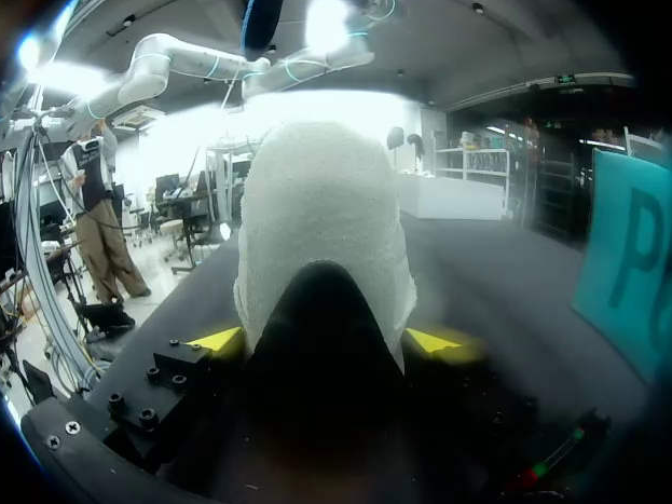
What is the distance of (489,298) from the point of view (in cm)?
17.0

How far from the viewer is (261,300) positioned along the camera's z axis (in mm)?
84

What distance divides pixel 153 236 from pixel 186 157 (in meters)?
1.804

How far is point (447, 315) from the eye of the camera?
155mm

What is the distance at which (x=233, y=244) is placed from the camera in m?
0.341

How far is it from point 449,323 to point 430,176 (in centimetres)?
41.7

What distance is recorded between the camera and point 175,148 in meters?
3.607

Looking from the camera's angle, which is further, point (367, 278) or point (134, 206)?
point (134, 206)

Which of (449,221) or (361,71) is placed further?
(361,71)

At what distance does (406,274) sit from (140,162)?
5893 mm

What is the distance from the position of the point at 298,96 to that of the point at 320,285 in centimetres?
504.8

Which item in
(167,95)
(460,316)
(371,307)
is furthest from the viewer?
(167,95)

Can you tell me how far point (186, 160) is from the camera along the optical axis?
149.64 inches

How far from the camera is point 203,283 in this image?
21.1 centimetres

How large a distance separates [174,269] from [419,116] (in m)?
5.551

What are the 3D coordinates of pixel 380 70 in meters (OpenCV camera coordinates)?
(0.993, -3.866, 3.676)

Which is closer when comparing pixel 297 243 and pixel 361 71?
pixel 297 243

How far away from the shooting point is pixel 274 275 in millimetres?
83

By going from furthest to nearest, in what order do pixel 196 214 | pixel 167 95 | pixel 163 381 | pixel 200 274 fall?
pixel 167 95, pixel 196 214, pixel 200 274, pixel 163 381

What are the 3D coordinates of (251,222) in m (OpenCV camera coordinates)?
(-0.032, -0.011, 0.083)

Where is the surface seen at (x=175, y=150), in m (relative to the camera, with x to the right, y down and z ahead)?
(-3.406, -2.181, 3.624)

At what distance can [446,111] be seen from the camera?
437.3 cm

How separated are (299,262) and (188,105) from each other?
17.924 ft
